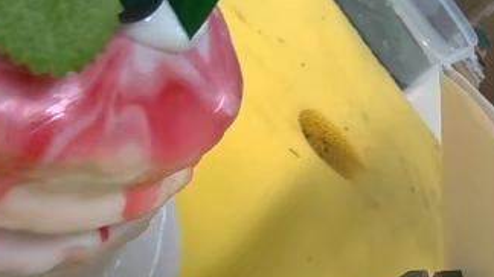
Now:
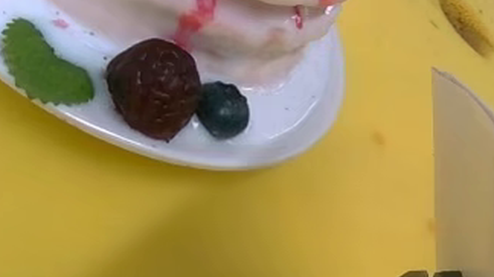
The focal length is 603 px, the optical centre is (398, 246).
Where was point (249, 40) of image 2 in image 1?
[31, 268]
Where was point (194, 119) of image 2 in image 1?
out of view
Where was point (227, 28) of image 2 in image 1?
out of view
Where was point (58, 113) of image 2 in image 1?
out of view
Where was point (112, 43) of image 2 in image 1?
out of view
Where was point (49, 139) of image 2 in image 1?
out of view
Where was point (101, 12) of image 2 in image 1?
out of view
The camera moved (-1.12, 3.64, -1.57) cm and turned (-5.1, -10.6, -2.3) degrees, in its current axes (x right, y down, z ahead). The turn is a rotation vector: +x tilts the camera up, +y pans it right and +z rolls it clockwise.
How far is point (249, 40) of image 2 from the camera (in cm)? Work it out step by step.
In image 1: (31, 268)
Lens distortion: too large to triangulate
Depth ~ 12.8 cm
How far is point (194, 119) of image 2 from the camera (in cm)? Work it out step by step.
In image 1: out of view, so can't triangulate
Depth ~ 12.8 cm
